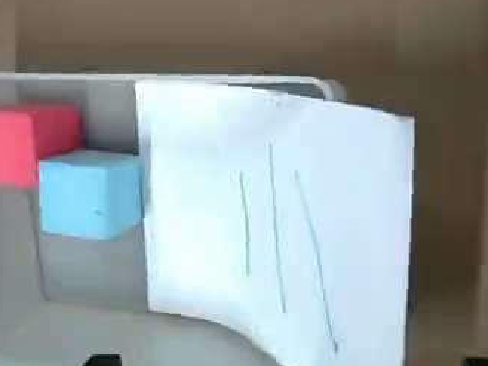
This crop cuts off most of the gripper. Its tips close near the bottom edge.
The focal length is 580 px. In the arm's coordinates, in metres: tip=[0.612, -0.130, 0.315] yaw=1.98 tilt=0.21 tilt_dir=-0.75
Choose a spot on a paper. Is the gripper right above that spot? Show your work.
Paper: at (279, 193)
Spot straight below the gripper: (374, 206)
Offset right in the picture ≈ -0.086 m
Offset up in the picture ≈ -0.020 m, ignoring height (the point only appears above the landing spot because of the viewpoint)
Picture right, in the arm's axes = (cos(yaw), sin(yaw)) = (cos(1.98), sin(1.98)) = (-0.398, 0.917)
Picture up, in the arm's axes = (-sin(yaw), cos(yaw)) = (-0.917, -0.398)
Move = offset right · picture right + offset up · picture up = -0.086 · (-0.398, 0.917) + (-0.020) · (-0.917, -0.398) = (0.053, -0.071) m
Target = tip + move = (0.612, -0.130) + (0.053, -0.071) = (0.665, -0.201) m
Length of the move = √(0.053² + (-0.071)²) = 0.089 m
Lined up (within 0.02 m)? 0.089 ≥ 0.02, so no
